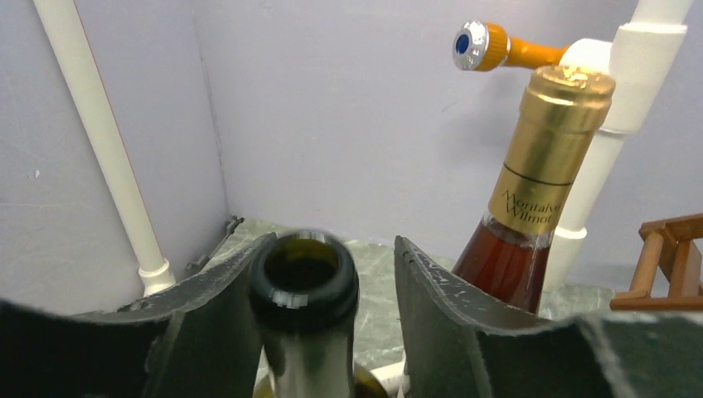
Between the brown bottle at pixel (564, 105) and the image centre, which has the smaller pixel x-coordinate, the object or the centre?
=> the centre
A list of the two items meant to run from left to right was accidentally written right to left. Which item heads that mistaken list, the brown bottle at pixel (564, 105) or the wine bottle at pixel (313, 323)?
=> the brown bottle
